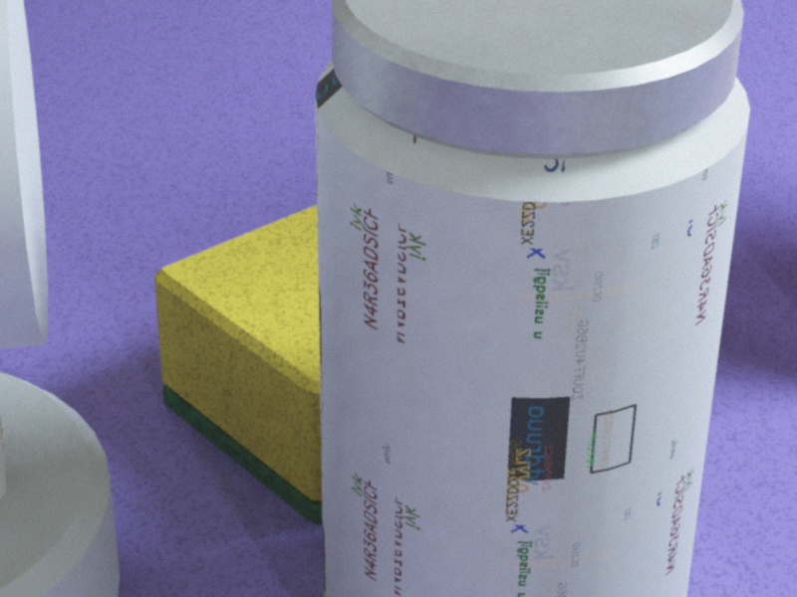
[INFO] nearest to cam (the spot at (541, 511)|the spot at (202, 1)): the spot at (541, 511)
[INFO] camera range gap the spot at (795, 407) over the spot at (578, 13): 0.155 metres
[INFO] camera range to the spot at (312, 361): 0.401 metres
